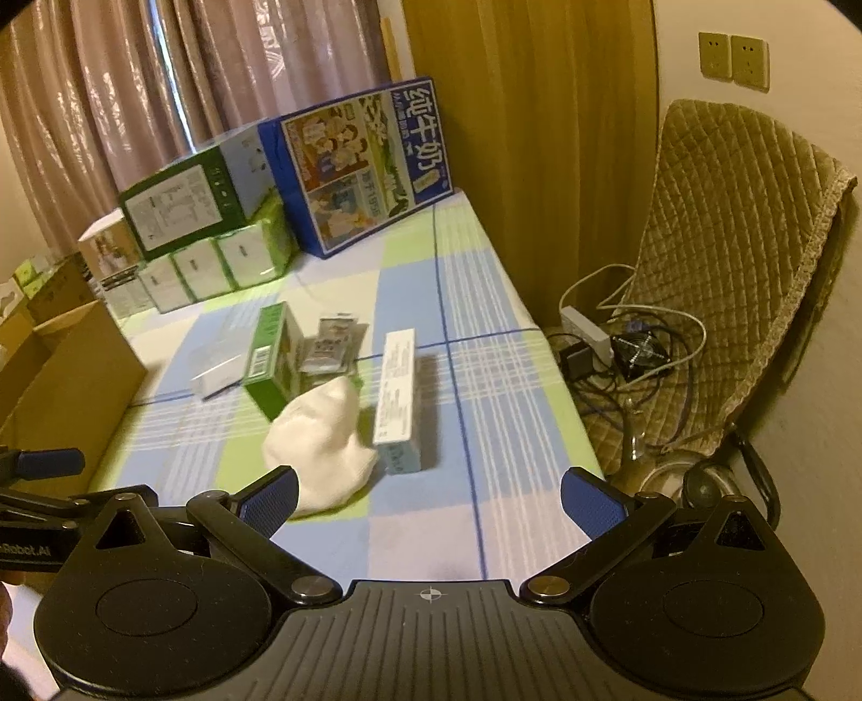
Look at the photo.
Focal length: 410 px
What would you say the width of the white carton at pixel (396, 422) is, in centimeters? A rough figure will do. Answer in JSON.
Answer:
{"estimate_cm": 3}
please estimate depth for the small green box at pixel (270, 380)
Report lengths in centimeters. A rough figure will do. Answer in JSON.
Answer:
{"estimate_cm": 33}
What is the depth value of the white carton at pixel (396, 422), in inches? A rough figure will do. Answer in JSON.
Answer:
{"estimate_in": 11}
